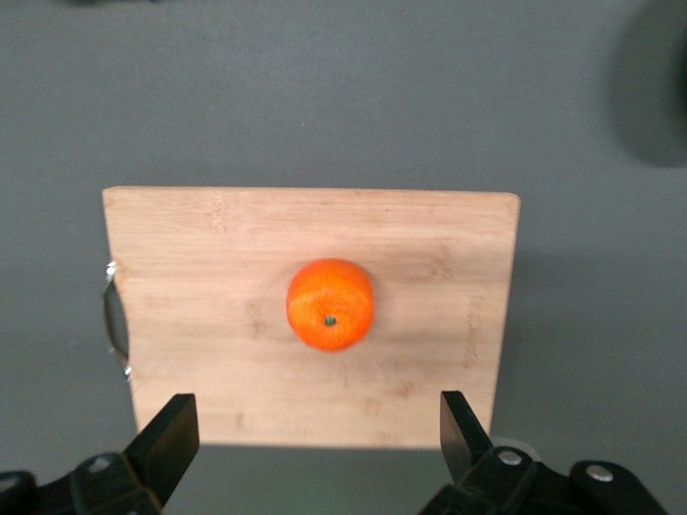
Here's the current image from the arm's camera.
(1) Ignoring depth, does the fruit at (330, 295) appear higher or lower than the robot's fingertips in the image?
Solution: higher
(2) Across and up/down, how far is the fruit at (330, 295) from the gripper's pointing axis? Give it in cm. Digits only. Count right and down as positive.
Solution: (-0.2, -2.7)
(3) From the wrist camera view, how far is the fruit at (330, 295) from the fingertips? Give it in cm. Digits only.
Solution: 13.5
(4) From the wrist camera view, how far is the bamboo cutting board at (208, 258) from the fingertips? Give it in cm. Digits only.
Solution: 21.7
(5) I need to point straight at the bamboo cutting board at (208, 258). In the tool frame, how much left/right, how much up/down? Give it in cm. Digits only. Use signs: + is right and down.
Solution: (-10.4, -5.0)
